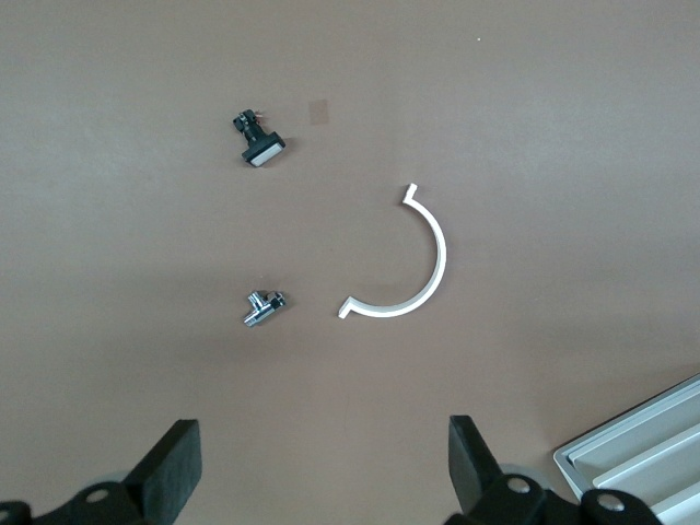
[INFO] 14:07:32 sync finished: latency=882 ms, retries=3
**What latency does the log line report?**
The log line reports a latency of 882 ms.

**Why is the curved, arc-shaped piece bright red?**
It isn't red; the curved piece is white.

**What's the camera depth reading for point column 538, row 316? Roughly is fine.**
Approx. 0.57 m.

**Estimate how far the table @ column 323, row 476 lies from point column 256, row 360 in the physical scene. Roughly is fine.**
Approx. 0.20 m.

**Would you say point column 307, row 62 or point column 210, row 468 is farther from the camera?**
Point column 210, row 468.

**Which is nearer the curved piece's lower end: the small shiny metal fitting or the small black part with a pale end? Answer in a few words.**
The shiny metal fitting

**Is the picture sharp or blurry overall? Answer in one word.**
Sharp

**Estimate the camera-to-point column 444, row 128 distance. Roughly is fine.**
Approx. 0.53 m.

